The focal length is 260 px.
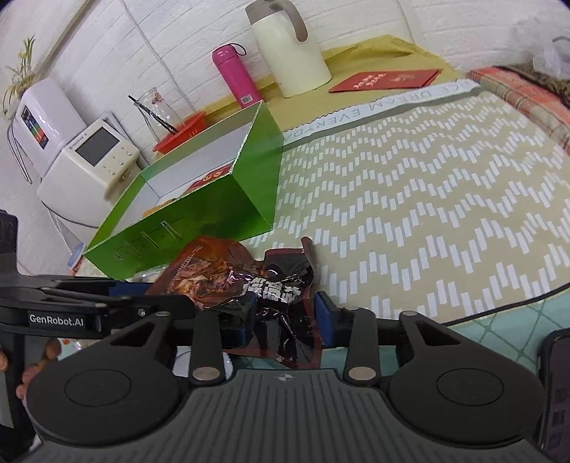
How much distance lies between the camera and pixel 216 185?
0.209 meters

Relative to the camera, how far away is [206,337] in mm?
74

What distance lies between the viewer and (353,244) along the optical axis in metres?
0.188

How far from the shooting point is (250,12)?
444 mm

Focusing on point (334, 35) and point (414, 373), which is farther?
point (334, 35)

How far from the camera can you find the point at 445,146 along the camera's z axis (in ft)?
0.678

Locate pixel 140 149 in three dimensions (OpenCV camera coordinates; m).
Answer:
(-0.538, -0.307, 0.843)

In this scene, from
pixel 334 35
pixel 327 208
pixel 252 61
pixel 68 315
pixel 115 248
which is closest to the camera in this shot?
pixel 68 315

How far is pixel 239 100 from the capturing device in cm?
62.3

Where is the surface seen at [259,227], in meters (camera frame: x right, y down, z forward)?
(-0.024, -0.005, 0.242)

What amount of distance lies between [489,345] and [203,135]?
0.432 metres

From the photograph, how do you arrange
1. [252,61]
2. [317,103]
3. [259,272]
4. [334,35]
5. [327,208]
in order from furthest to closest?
1. [252,61]
2. [334,35]
3. [317,103]
4. [327,208]
5. [259,272]

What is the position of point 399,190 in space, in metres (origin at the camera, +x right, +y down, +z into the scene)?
(0.093, -0.034, 0.203)

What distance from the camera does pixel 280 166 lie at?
12.73 inches

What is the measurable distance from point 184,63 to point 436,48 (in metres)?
0.702

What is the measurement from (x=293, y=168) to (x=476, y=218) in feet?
0.689

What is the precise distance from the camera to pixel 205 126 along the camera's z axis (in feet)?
2.228

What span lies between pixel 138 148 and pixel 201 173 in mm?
604

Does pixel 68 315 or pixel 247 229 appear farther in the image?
pixel 247 229

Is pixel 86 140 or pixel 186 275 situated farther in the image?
pixel 86 140

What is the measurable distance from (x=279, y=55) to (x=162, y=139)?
1.279ft

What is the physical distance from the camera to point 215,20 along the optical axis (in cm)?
52.3

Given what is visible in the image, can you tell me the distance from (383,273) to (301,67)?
525 mm
